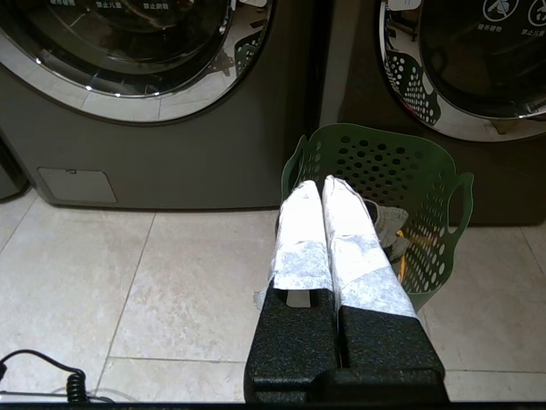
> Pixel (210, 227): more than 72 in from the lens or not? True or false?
false
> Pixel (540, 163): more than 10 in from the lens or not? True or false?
true
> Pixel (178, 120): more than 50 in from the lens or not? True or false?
false
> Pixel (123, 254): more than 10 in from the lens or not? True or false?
true
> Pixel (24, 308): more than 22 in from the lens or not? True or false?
true
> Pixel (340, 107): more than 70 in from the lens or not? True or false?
false
